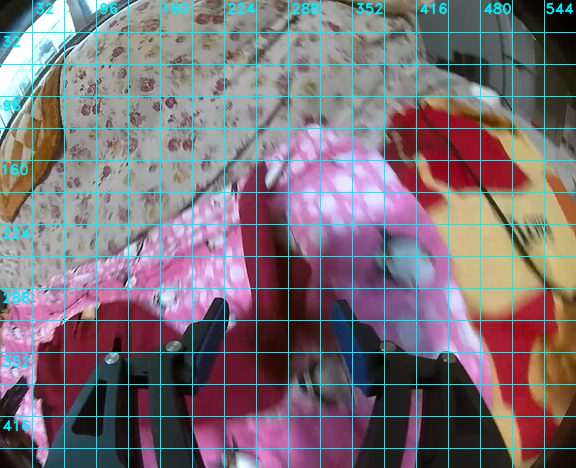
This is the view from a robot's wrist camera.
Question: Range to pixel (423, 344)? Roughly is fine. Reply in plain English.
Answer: Roughly 105 millimetres from the viewpoint.

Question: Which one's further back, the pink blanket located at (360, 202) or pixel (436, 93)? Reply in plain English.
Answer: Pixel (436, 93), by depth.

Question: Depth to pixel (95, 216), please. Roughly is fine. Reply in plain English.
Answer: The camera is 294 millimetres from pixel (95, 216).

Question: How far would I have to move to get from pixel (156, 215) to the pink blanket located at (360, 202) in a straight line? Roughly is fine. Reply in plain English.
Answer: My estimate is 273 millimetres.

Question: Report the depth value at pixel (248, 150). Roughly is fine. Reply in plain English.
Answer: Roughly 275 millimetres from the viewpoint.

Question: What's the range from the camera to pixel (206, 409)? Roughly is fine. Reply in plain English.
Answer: Roughly 146 millimetres.

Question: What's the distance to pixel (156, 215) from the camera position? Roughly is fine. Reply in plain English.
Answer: I'd estimate 288 millimetres.

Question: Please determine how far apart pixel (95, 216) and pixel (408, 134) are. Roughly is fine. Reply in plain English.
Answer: It comes to 488 millimetres.

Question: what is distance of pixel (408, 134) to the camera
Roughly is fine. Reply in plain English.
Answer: Maybe 186 millimetres.

